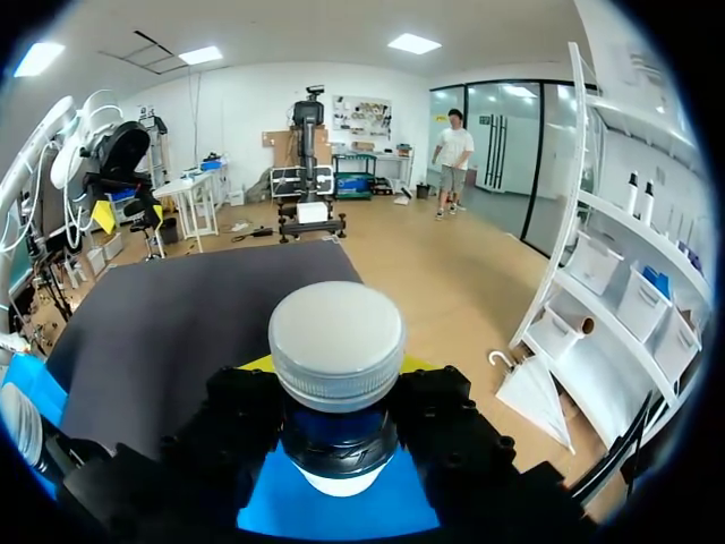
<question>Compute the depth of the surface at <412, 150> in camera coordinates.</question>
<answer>roughly 413.1 centimeters</answer>
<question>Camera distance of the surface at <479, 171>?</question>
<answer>roughly 318.8 centimeters</answer>
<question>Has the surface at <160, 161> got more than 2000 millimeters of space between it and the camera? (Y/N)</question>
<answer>Y</answer>
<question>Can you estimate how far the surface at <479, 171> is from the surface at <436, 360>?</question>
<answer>roughly 325.1 centimeters</answer>
